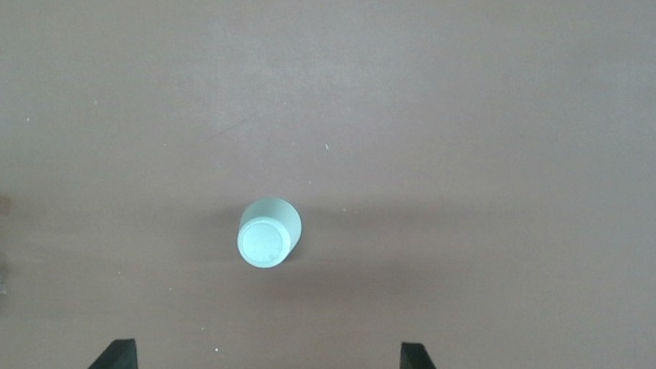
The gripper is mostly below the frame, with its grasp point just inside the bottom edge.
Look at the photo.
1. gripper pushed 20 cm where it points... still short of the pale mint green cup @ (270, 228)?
yes
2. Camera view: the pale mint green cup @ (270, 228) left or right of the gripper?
Hmm, left.
